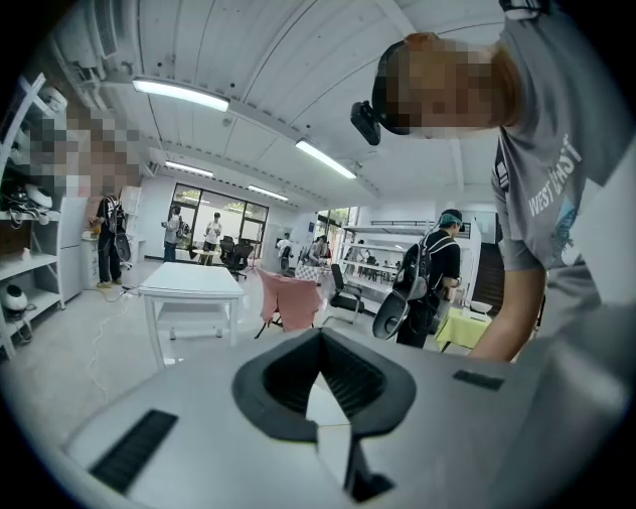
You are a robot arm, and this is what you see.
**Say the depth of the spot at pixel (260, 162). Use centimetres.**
The spot at pixel (260, 162) sits about 306.5 cm away.

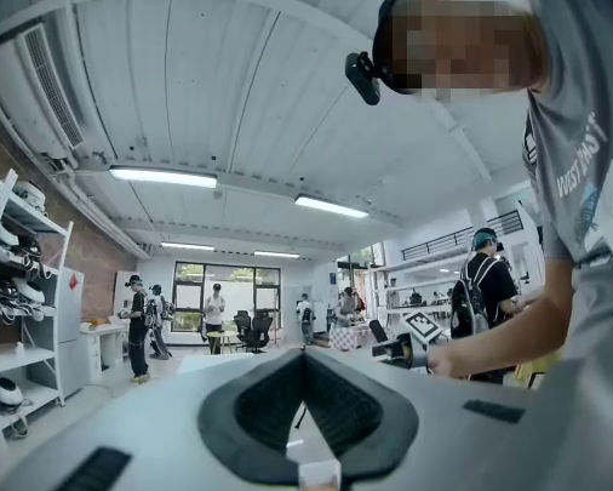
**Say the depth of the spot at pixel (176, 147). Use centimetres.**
The spot at pixel (176, 147) sits about 167.4 cm away.

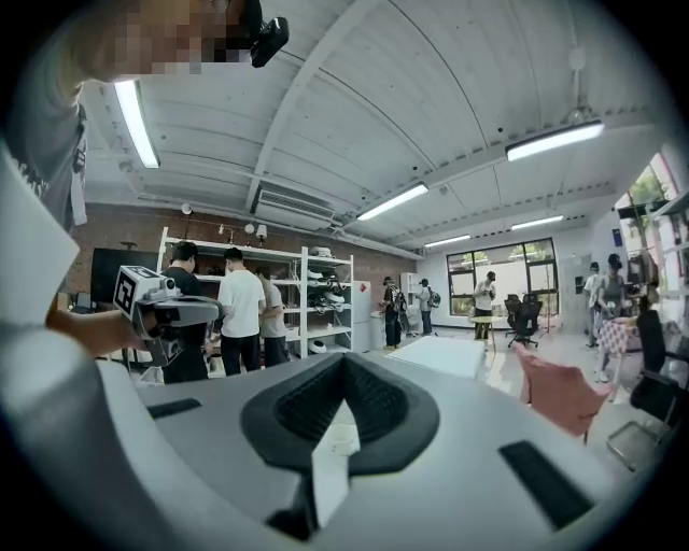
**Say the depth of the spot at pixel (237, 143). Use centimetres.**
The spot at pixel (237, 143) sits about 132.2 cm away.

